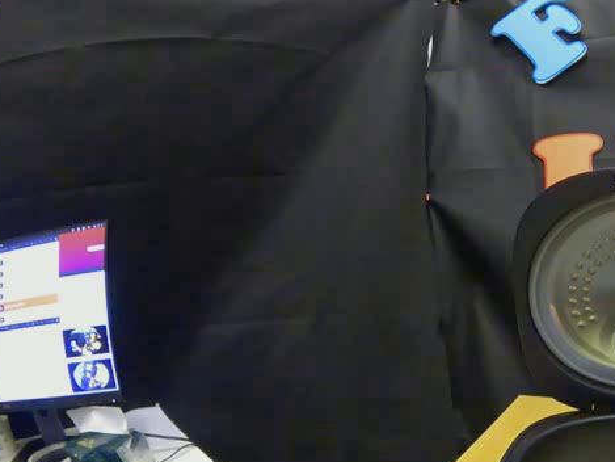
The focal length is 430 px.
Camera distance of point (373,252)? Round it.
38 inches.
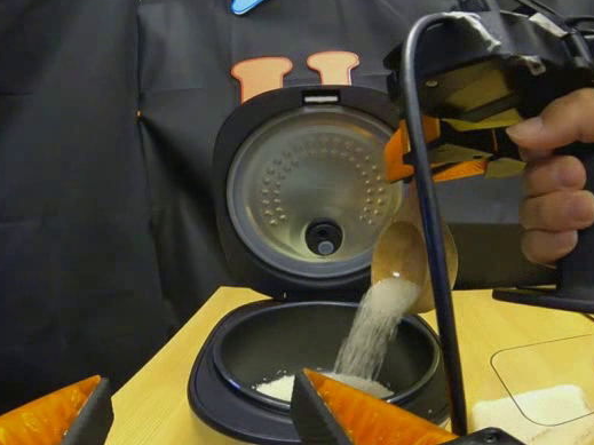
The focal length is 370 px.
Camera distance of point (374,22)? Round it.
29 inches.
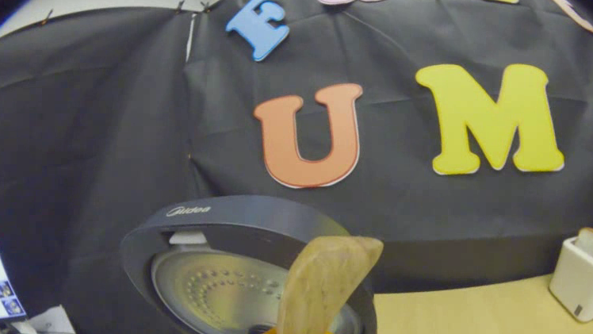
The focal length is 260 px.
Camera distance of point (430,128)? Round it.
23 inches.
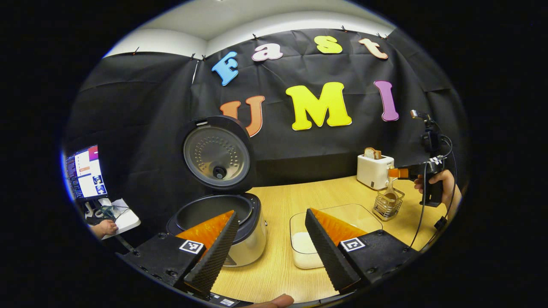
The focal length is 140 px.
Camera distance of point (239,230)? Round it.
8 inches.
